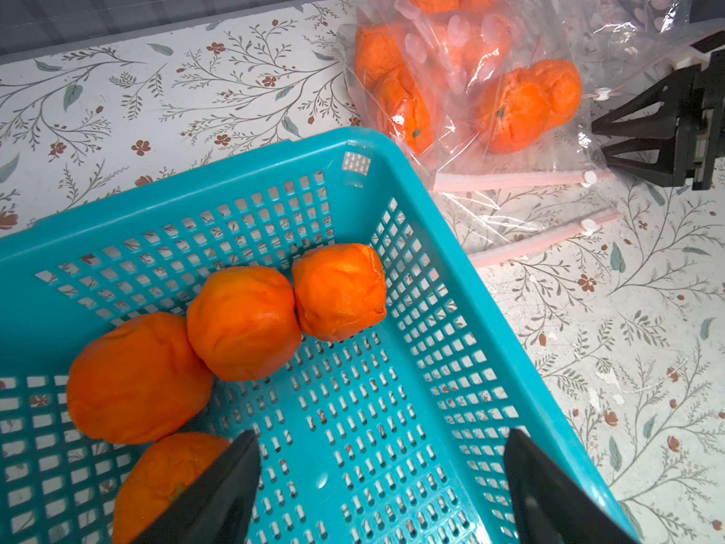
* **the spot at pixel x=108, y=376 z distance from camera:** 6.8 in.
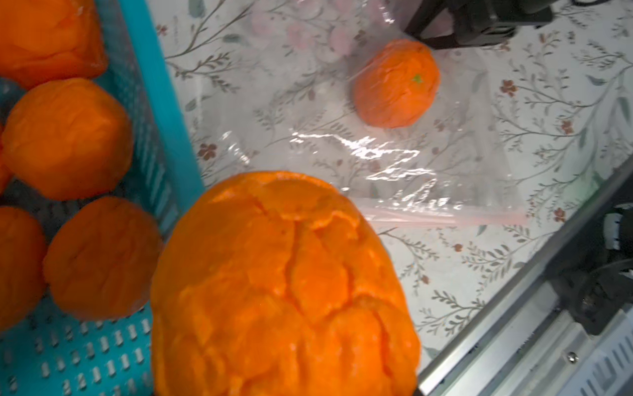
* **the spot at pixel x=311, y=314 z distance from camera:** 2.7 in.
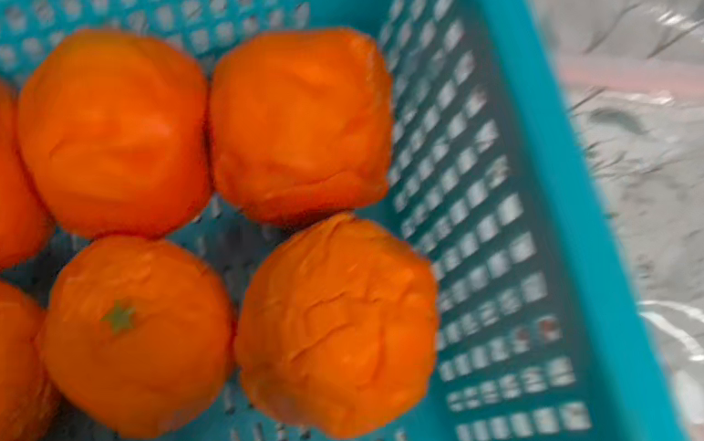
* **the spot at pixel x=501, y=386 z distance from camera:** 7.5 in.
